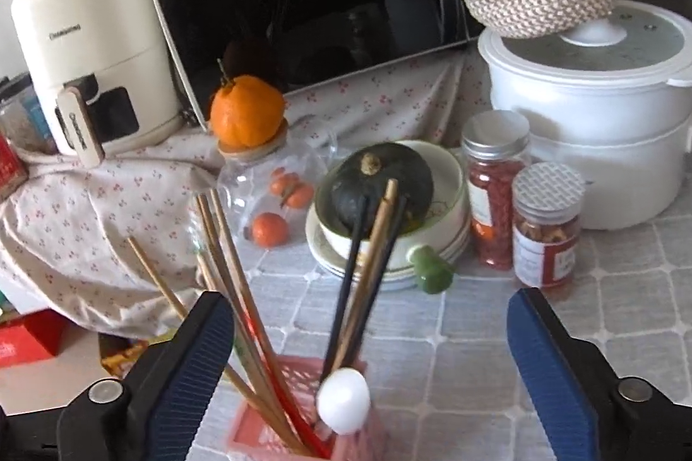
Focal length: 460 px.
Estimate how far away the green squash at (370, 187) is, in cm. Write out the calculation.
Actual span ~ 10.2 cm
Edge pixels: (327, 189), (433, 186)
Span in pixels = sqrt((433 - 327)**2 + (189 - 186)**2) = 106 px
Depth = focal length * actual span / span in pixels = 460 * 10.2 / 106 = 44.3 cm
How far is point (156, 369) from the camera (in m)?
0.078
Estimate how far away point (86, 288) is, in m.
0.625
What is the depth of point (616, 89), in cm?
33.1
